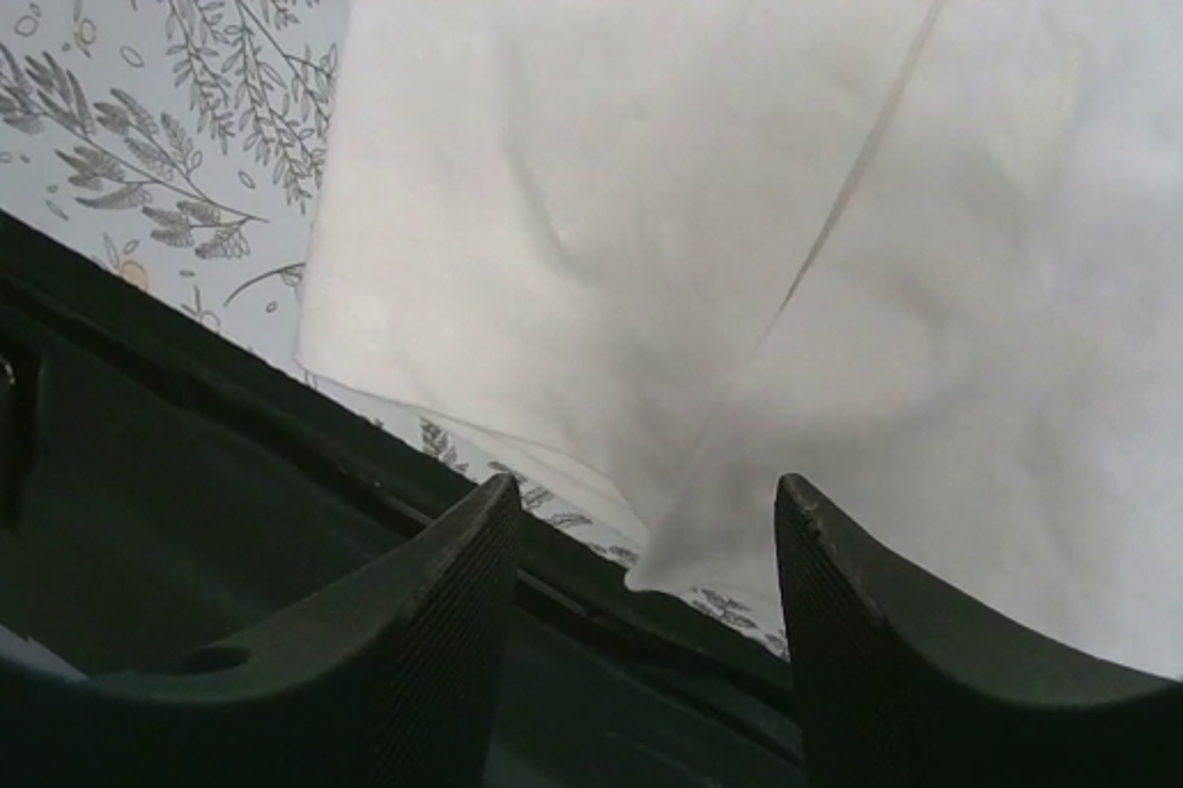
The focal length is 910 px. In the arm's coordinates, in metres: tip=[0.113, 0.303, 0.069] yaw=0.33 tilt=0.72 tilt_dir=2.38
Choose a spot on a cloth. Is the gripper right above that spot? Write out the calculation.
Cloth: pixel (986, 228)
Spot straight below the gripper: (743, 411)
Offset right in the picture ≈ 0.048 m
Offset up in the picture ≈ 0.042 m
Picture right, in the arm's axes = (cos(yaw), sin(yaw)) = (cos(0.33), sin(0.33)) = (0.946, 0.324)
Picture up, in the arm's axes = (-sin(yaw), cos(yaw)) = (-0.324, 0.946)
Move = offset right × picture right + offset up × picture up = 0.048 × (0.946, 0.324) + 0.042 × (-0.324, 0.946) = (0.032, 0.055) m
New position = tip + move = (0.113, 0.303) + (0.032, 0.055) = (0.145, 0.358) m
Distance to move = √(0.032² + 0.055²) = 0.064 m
Lined up (within 0.02 m)? 0.064 ≥ 0.02, so no
